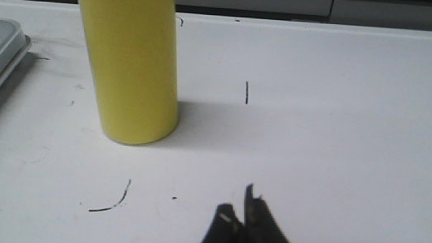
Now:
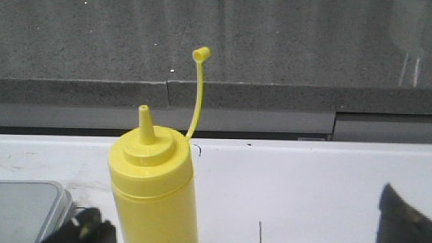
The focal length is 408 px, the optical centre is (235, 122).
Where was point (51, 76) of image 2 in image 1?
out of view
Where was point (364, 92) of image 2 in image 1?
out of view
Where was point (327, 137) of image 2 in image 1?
[323, 20]
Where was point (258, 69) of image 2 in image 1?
out of view
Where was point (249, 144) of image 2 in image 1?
[237, 20]
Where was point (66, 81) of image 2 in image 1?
out of view
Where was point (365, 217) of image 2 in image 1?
[362, 84]
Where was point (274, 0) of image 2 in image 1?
out of view
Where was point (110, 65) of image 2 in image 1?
out of view
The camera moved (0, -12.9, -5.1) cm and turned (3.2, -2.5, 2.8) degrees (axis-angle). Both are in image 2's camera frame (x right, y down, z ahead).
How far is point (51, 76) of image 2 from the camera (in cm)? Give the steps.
Match in image 1: out of view, so can't triangulate
Estimated depth ≈ 53.5 cm
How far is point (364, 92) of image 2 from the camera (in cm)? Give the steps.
Match in image 1: out of view, so can't triangulate
Estimated depth ≈ 51.6 cm
